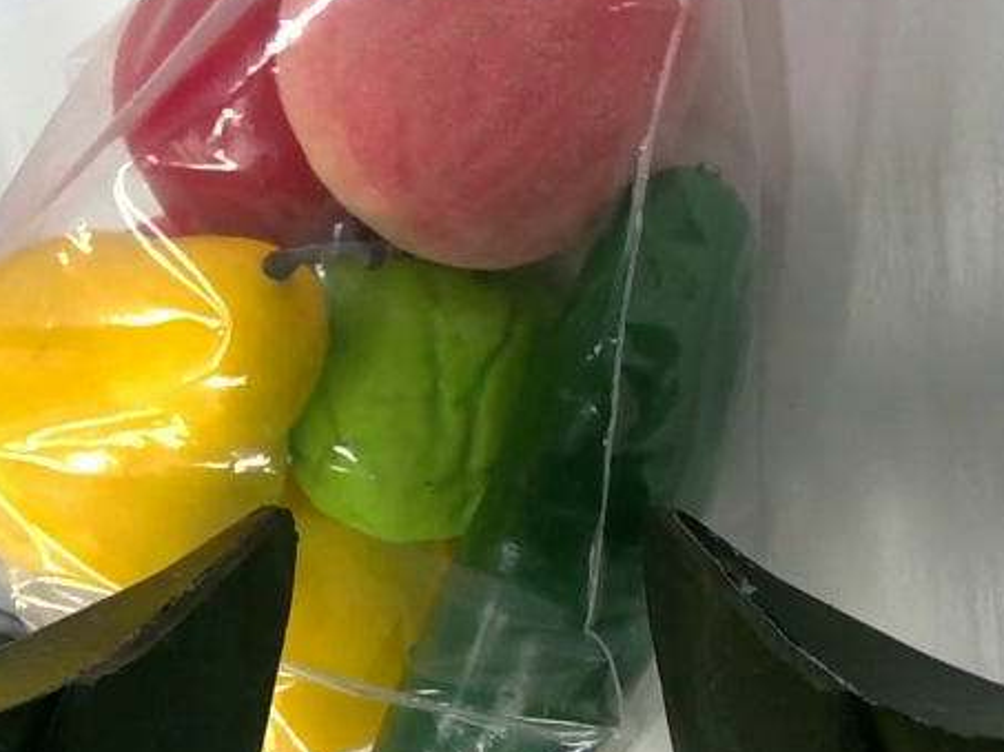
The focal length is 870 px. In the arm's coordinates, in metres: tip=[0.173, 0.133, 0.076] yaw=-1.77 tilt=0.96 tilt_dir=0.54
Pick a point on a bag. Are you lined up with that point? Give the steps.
Bag: at (371, 242)
Where the gripper would land, going straight down: (465, 518)
Gap right in the picture ~ -0.015 m
Gap up in the picture ~ 0.046 m
Picture right, in the arm's axes = (cos(yaw), sin(yaw)) = (cos(-1.77), sin(-1.77)) = (-0.198, -0.980)
Picture up, in the arm's axes = (-sin(yaw), cos(yaw)) = (0.980, -0.198)
Move = gap right * picture right + gap up * picture up = -0.015 * (-0.198, -0.980) + 0.046 * (0.980, -0.198) = (0.048, 0.006) m
Target = tip + move = (0.173, 0.133) + (0.048, 0.006) = (0.221, 0.139) m
Length of the move = sqrt(0.048**2 + 0.006**2) = 0.048 m
Lined up (within 0.02 m)? 0.048 >= 0.02, so no
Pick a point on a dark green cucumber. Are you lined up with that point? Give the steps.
Dark green cucumber: at (528, 659)
Where the gripper would land, going straight down: (465, 518)
Gap right in the picture ~ 0.014 m
Gap up in the picture ~ -0.023 m
Picture right, in the arm's axes = (cos(yaw), sin(yaw)) = (cos(-1.77), sin(-1.77)) = (-0.198, -0.980)
Picture up, in the arm's axes = (-sin(yaw), cos(yaw)) = (0.980, -0.198)
Move = gap right * picture right + gap up * picture up = 0.014 * (-0.198, -0.980) + (-0.023) * (0.980, -0.198) = (-0.025, -0.009) m
Target = tip + move = (0.173, 0.133) + (-0.025, -0.009) = (0.148, 0.124) m
Length of the move = sqrt((-0.025)**2 + (-0.009)**2) = 0.027 m
Lined up (within 0.02 m)? 0.027 >= 0.02, so no
